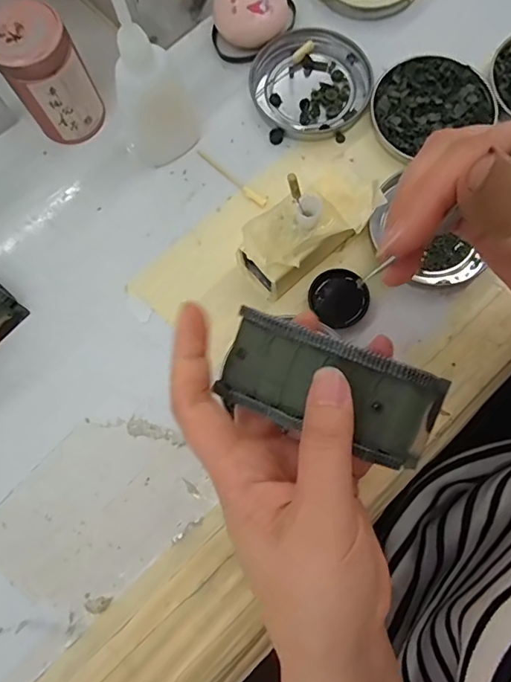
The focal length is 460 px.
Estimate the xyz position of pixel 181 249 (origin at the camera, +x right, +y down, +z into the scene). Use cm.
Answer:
(-4.6, -5.7, 29.6)

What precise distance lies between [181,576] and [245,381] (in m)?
0.120

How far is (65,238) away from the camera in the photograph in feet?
0.991

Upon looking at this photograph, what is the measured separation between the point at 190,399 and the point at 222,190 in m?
0.164

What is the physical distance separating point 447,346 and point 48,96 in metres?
0.276

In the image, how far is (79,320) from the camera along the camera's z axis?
0.944ft

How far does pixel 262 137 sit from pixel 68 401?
21.0 cm

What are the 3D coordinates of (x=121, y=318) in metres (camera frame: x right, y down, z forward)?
(-0.082, -0.013, 0.287)

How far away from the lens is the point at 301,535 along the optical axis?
0.543 ft

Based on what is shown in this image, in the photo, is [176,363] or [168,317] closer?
[176,363]

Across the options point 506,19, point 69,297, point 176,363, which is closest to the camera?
point 176,363

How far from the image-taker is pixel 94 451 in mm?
269

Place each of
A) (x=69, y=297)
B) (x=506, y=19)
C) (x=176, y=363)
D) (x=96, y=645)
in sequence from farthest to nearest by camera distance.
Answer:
(x=506, y=19), (x=69, y=297), (x=96, y=645), (x=176, y=363)

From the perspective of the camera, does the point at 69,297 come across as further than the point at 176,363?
Yes

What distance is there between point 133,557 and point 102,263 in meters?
0.177

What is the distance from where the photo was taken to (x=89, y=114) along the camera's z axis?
305mm

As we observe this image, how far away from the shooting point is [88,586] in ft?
0.831

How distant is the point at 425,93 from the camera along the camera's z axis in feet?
0.991

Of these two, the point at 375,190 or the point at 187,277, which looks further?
the point at 187,277

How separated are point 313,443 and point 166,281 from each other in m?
0.161

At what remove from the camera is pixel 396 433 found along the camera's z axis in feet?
0.633

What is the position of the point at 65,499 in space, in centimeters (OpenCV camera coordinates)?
(-10.8, 9.1, 26.3)

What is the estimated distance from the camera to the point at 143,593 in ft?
0.811
